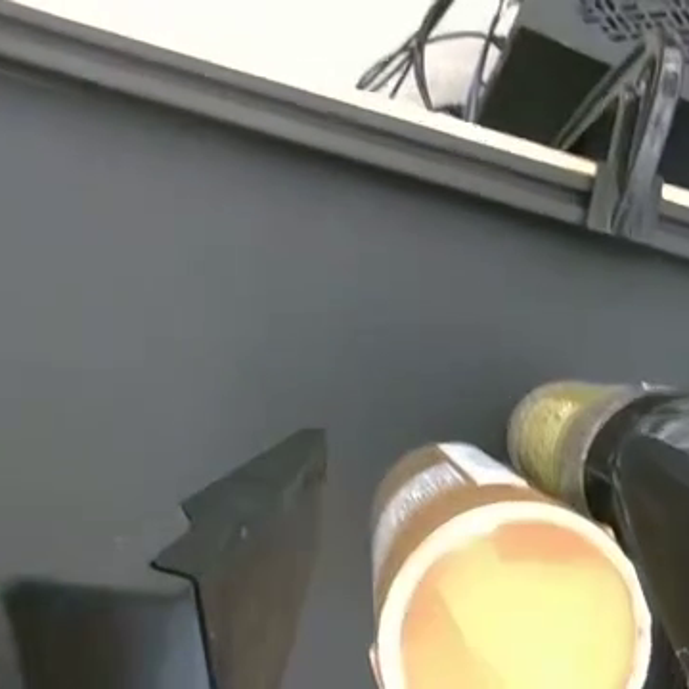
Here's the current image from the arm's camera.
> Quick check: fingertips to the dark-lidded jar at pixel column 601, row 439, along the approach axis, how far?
1.5 inches along the approach axis.
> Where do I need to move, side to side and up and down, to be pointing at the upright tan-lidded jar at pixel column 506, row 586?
0.3 inches right and 1.4 inches down in the gripper's own frame.
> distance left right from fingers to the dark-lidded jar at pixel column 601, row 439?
From here, 1.3 inches right.
